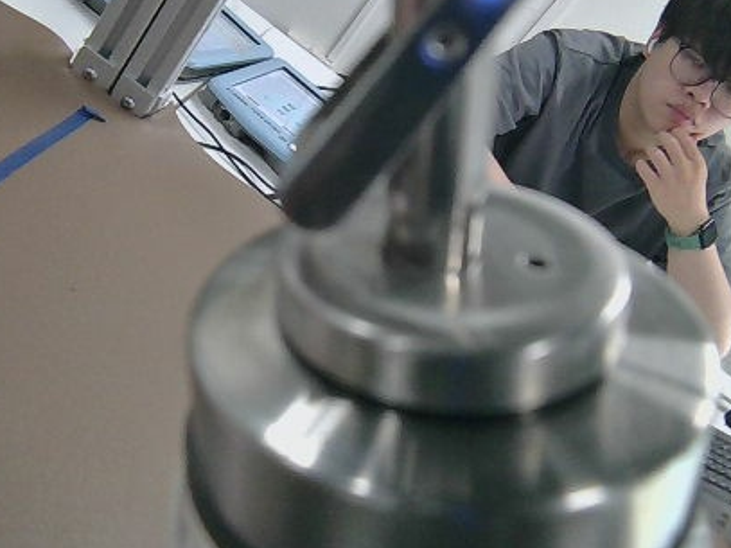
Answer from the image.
### If I drew a straight line from the surface at (575, 324) to the surface at (171, 385), how long would it be, in mm?
324 millimeters

### how far past the surface at (575, 324) is the surface at (171, 385), depth-wise
Use mm.
292 millimeters

### Is the surface at (413, 92) more in the foreground than the surface at (692, 342)?
yes

### How much larger is the depth of the surface at (697, 108) than that of the surface at (158, 2), in mm?
652 millimeters

